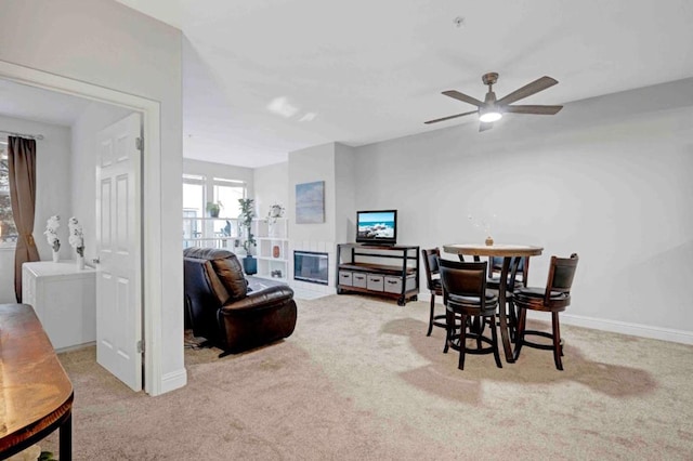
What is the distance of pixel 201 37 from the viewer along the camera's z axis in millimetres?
2629

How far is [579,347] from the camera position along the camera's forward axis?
10.7ft

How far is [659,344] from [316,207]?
16.2 feet

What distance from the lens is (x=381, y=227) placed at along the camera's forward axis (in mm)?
5672

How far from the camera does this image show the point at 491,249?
290cm

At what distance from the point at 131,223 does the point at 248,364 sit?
1.48m

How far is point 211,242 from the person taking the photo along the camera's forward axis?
7613 millimetres

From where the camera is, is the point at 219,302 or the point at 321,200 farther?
the point at 321,200

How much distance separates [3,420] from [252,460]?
1.21m

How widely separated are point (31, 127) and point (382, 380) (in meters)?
5.45

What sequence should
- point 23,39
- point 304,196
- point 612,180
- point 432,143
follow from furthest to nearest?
point 304,196 → point 432,143 → point 612,180 → point 23,39

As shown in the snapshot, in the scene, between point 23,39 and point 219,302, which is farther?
point 219,302

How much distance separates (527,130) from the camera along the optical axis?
4.34 meters

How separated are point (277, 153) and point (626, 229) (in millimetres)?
5705

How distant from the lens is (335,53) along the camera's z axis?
2.93 m

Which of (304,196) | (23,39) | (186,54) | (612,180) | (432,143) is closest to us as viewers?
(23,39)

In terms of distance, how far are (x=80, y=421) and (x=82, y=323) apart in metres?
1.61

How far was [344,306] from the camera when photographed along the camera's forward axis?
495cm

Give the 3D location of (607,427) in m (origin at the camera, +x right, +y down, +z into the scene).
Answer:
(1.56, 1.18, 1.98)

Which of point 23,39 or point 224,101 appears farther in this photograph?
point 224,101

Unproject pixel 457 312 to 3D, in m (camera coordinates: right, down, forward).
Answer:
(0.96, 0.71, 2.87)

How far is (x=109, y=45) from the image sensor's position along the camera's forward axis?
2.12m

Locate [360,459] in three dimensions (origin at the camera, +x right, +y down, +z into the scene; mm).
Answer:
(70, 1183, 1707)
